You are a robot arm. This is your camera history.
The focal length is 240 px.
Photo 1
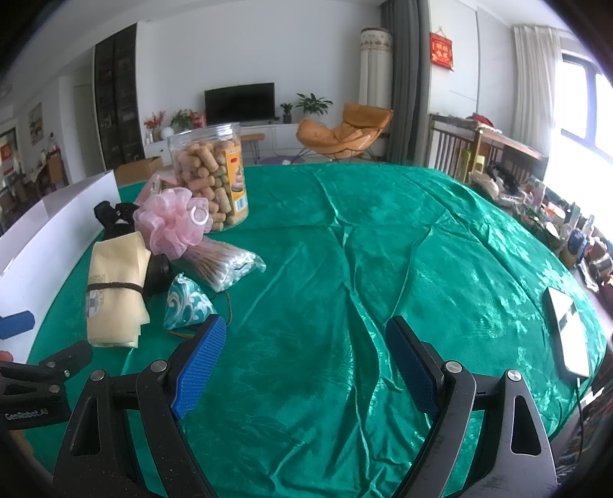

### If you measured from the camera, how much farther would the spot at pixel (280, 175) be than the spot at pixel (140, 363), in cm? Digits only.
36.7

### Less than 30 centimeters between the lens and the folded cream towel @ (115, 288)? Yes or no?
Yes.

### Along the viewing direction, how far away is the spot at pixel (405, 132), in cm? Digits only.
210.1

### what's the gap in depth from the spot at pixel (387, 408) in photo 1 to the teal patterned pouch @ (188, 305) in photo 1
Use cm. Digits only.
4.8

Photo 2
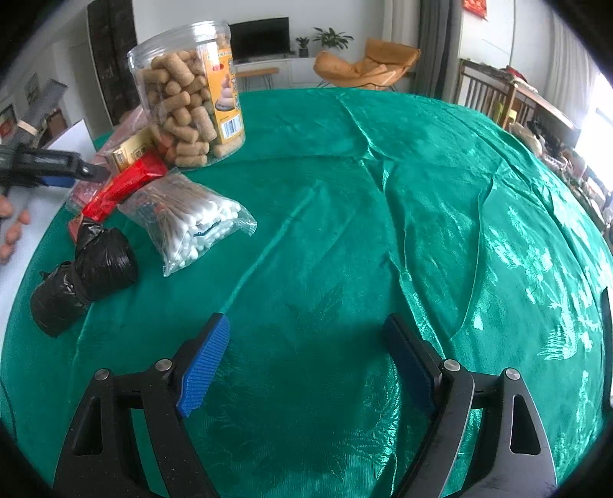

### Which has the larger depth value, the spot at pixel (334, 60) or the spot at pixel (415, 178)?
spot at pixel (334, 60)

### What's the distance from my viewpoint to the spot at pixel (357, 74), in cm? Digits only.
137.1

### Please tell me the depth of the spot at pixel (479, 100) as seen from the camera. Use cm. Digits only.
127.0

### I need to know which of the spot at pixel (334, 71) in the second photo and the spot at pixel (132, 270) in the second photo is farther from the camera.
spot at pixel (334, 71) in the second photo

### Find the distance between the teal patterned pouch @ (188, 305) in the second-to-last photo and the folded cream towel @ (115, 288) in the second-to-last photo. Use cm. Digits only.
7.6

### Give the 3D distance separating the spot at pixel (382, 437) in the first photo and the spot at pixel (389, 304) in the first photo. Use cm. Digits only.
12.8

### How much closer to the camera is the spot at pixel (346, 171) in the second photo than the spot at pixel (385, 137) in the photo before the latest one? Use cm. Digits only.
220.2

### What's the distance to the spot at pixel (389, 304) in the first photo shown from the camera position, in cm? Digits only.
21.8

